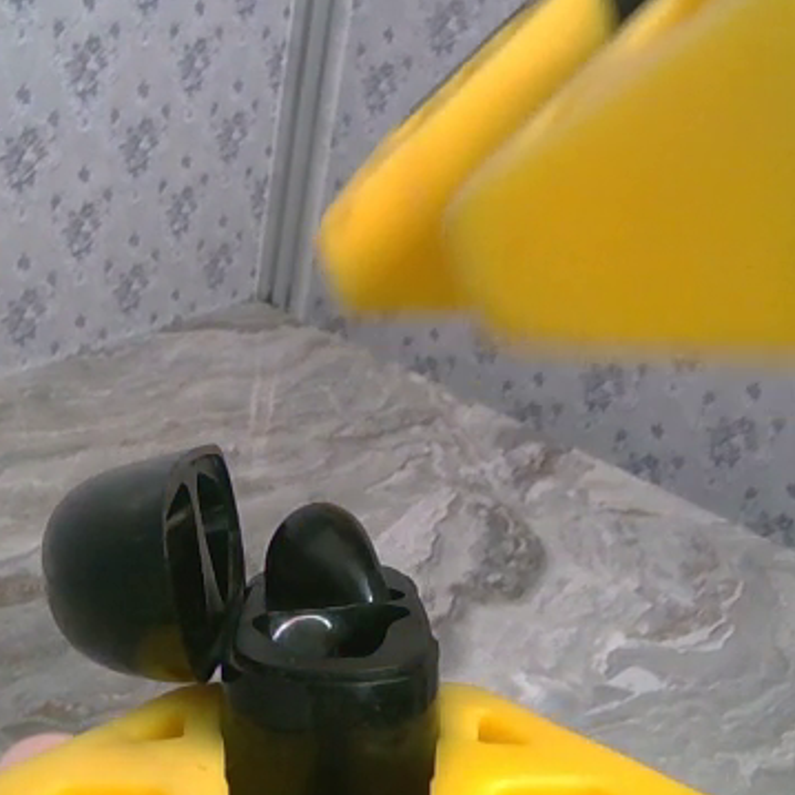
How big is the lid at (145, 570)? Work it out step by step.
Physical size ≈ 2.1 cm
Edges: (128, 465), (164, 681)
Size in the image = √((164 - 128)² + (681 - 465)²) = 219 px
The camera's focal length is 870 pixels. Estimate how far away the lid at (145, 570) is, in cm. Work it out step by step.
Distance = focal length · physical size / size in the image = 870 · 2.1 / 219 = 8.3 cm
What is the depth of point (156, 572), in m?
0.07
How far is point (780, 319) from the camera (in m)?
0.07
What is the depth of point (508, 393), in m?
0.84
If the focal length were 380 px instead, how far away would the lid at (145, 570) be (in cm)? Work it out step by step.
Distance = focal length · physical size / size in the image = 380 · 2.1 / 219 = 3.6 cm
